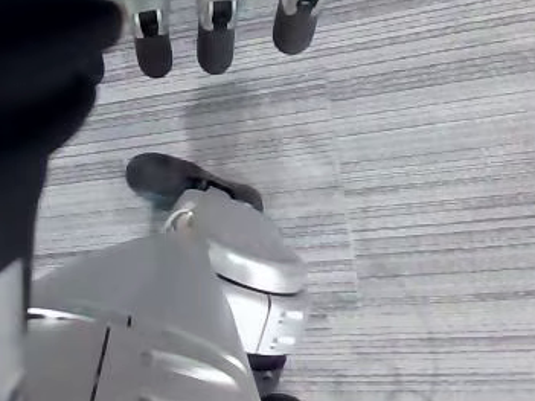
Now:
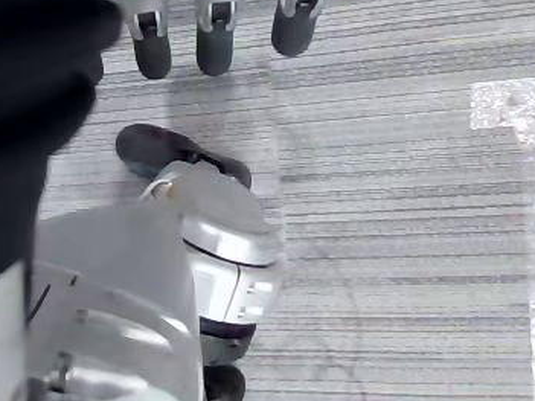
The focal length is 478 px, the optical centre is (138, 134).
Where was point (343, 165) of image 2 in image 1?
[412, 176]
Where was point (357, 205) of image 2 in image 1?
[430, 217]
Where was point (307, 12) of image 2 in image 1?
on the gripper
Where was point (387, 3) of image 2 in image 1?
[447, 5]
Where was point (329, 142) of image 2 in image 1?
[395, 152]
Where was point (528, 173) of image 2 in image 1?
out of view
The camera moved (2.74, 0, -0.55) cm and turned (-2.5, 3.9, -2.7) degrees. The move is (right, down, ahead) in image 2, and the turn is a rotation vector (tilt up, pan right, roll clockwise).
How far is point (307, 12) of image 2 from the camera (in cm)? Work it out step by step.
In image 1: it moves with the camera, so can't triangulate
Estimated depth ≈ 19.5 cm
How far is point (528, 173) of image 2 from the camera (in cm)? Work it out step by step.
In image 1: out of view, so can't triangulate
Estimated depth ≈ 56.6 cm
